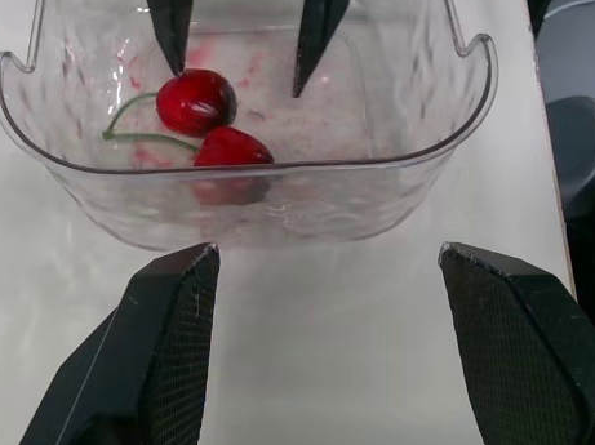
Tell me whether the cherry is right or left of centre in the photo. left
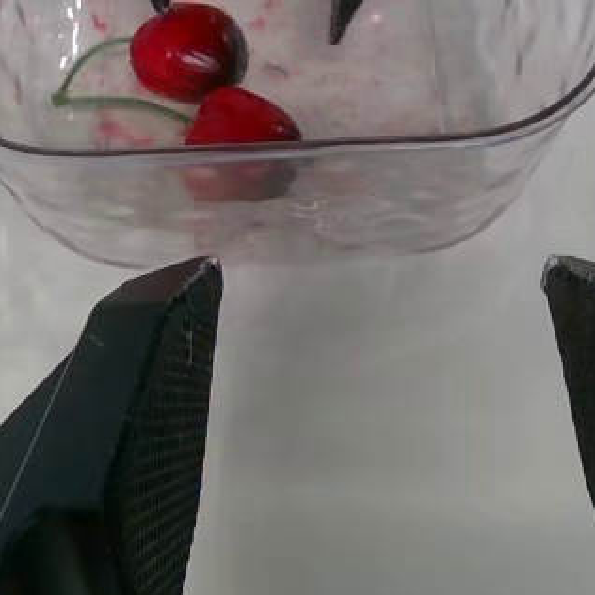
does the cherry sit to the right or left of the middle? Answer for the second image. left
